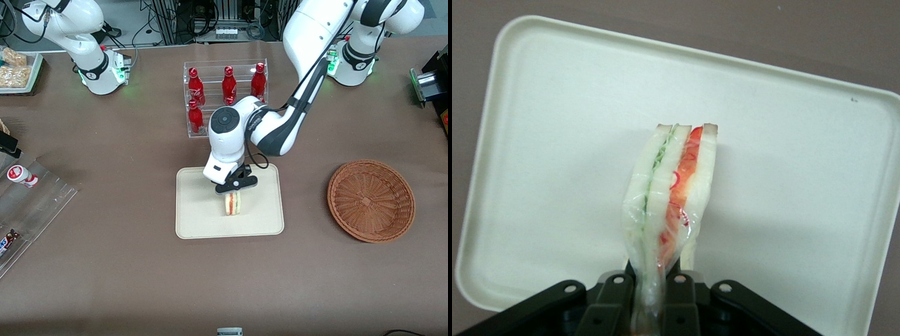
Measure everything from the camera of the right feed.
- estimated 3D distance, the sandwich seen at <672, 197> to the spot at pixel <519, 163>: 180 millimeters.
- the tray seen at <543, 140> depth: 247 millimeters.
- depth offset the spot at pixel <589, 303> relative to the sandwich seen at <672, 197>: -31 millimeters.
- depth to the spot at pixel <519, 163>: 248 millimeters.
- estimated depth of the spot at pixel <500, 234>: 250 millimeters.
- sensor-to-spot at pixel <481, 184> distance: 248 millimeters.
